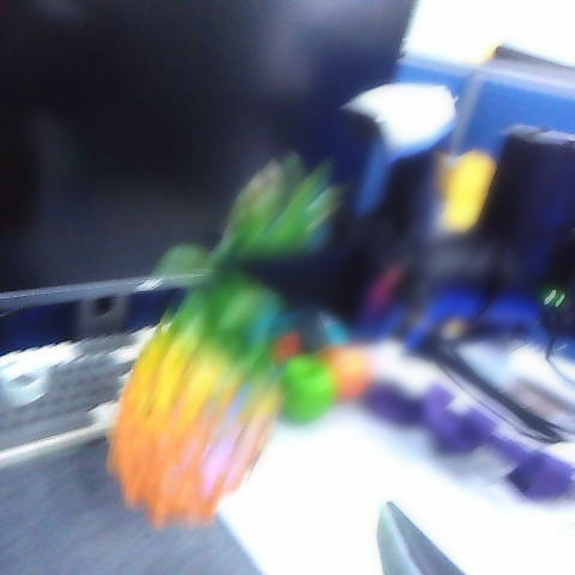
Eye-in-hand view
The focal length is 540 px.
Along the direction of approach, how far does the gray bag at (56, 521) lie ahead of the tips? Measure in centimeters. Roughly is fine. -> 25 centimeters.
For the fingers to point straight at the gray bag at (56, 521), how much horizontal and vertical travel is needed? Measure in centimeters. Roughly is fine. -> Left: 14 centimeters / down: 33 centimeters.
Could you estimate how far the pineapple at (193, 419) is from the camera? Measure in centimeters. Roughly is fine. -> 31 centimeters.
